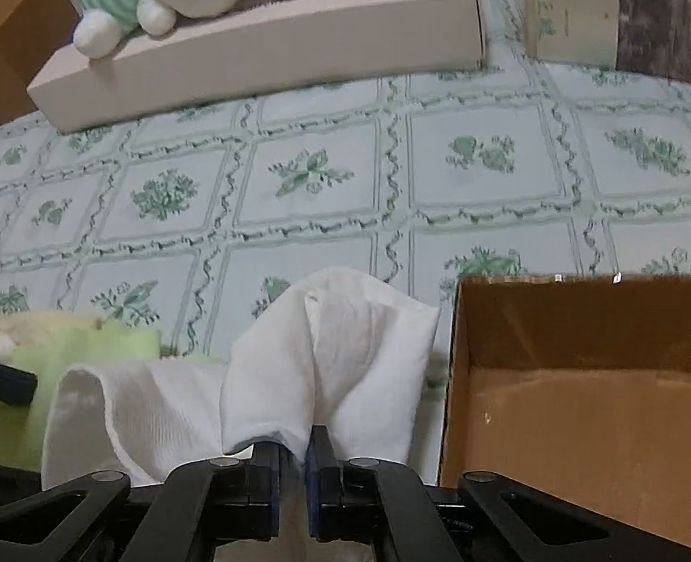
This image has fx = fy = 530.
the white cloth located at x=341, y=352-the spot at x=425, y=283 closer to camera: white cloth located at x=341, y=352
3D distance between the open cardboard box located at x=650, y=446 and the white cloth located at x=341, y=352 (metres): 0.136
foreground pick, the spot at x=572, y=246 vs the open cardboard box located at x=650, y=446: open cardboard box located at x=650, y=446
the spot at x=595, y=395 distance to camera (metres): 0.199
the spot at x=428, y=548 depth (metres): 0.064
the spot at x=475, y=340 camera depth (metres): 0.194
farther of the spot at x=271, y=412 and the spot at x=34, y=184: spot at x=34, y=184
